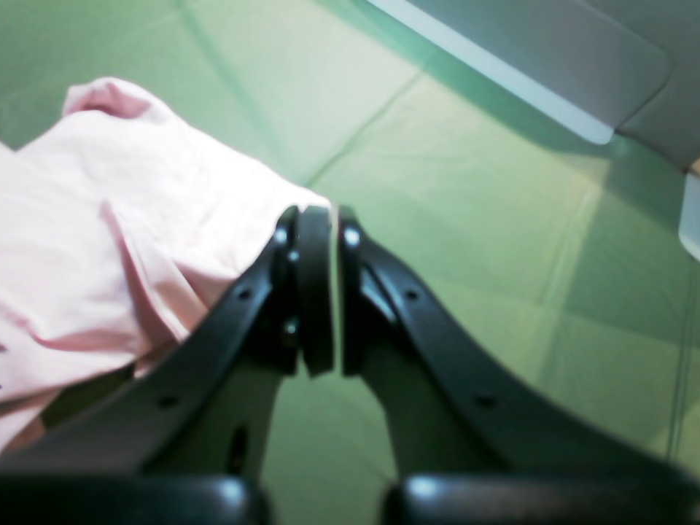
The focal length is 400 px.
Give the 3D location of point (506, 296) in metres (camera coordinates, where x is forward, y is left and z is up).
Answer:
(0.370, -0.142, -0.031)

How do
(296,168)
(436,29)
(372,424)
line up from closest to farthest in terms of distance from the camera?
1. (372,424)
2. (296,168)
3. (436,29)

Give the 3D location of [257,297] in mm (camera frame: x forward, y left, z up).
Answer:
(83, 20, -7)

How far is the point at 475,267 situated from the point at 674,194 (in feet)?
1.188

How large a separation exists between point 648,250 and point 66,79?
2.011 feet

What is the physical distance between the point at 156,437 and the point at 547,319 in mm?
382

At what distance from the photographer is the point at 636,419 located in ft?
1.139

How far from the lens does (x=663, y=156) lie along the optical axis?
0.574m

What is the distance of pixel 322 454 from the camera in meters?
0.261

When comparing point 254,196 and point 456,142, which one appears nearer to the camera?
point 254,196

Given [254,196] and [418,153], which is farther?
[418,153]

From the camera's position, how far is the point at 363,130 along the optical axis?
0.418m

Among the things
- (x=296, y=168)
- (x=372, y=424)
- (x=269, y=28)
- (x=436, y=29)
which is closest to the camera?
(x=372, y=424)

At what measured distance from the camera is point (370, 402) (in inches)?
11.28

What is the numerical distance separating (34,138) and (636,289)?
570mm

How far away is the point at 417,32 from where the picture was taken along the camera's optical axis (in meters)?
0.544

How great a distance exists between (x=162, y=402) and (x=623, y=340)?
0.437 m

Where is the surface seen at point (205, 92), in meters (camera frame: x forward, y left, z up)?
(0.376, 0.138, 0.162)

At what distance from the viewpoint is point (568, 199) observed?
465 mm

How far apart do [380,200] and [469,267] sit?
0.103 metres

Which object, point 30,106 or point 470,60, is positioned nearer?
point 30,106

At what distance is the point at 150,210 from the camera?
287 mm

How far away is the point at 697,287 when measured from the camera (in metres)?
0.456
